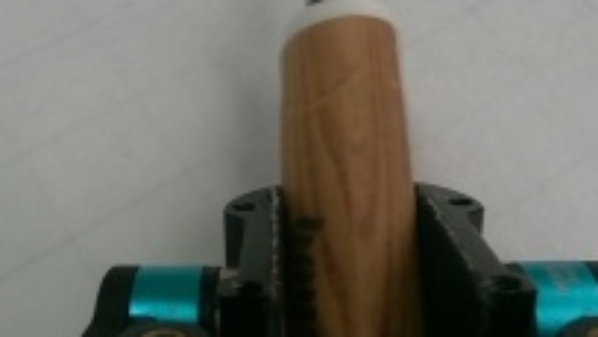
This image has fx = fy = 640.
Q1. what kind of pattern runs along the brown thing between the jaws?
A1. wood grain

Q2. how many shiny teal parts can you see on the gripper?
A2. there are two teal parts.

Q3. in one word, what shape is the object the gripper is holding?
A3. cylindrical

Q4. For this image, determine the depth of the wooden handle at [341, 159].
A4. From the viewpoint of this photo, the wooden handle at [341, 159] is 0.088 m away.

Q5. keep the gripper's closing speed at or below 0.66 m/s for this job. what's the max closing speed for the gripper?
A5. the max closing speed is 0.66 m/s.

